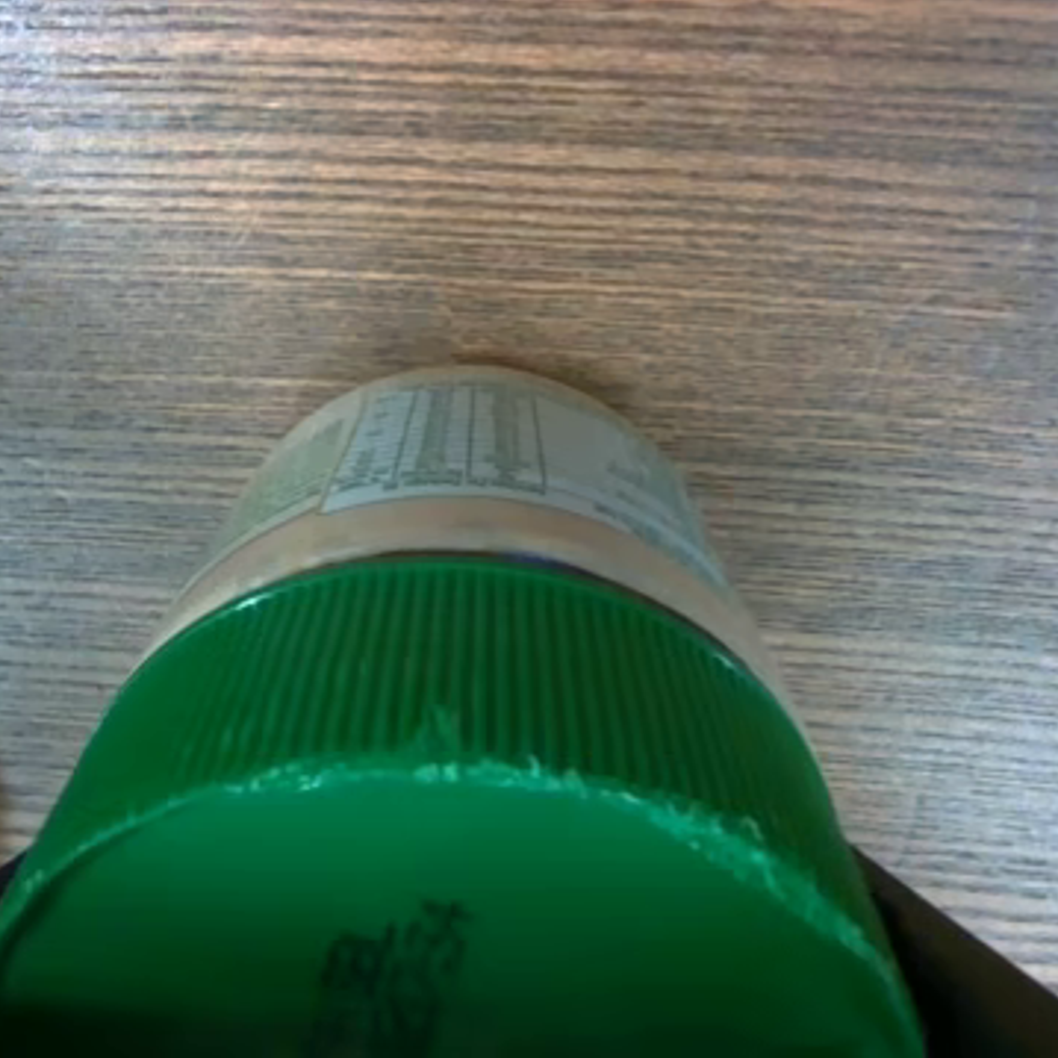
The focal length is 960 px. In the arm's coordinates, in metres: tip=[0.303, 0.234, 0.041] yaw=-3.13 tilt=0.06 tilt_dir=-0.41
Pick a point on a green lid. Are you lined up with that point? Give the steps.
Green lid: at (440, 832)
Spot straight below the gripper: (463, 619)
Error right in the picture ≈ 0.002 m
Error up in the picture ≈ 0.028 m (as if seen from straight overhead; perspective puts the point's pixel below the landing spot)
Picture right, in the arm's axes = (cos(yaw), sin(yaw)) = (cos(-3.13), sin(-3.13)) = (-1.000, -0.012)
Picture up, in the arm's axes = (-sin(yaw), cos(yaw)) = (0.012, -1.000)
Move = error right × picture right + error up × picture up = 0.002 × (-1.000, -0.012) + 0.028 × (0.012, -1.000) = (-0.002, -0.028) m
Target = tip + move = (0.303, 0.234) + (-0.002, -0.028) = (0.301, 0.206) m
Distance to move = √((-0.002)² + (-0.028)²) = 0.028 m
Lined up (within 0.02 m)? 0.028 ≥ 0.02, so no
